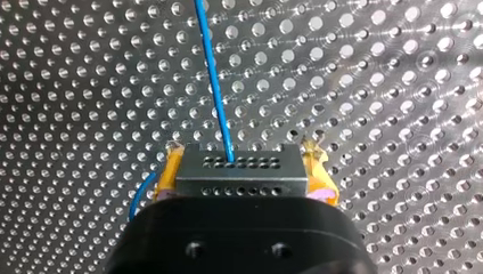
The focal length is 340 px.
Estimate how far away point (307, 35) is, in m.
0.259
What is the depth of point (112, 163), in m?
0.354
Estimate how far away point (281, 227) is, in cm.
8.0
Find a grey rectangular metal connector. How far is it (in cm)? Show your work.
Position in the image: (265, 174)
Endpoints: (178, 170), (304, 170)
Size in pixels = 304 - 178 = 126 px
Actual size ~ 4.1 cm
Depth = focal length * actual size / size in pixels = 340 * 4.1 / 126 = 11.1 cm
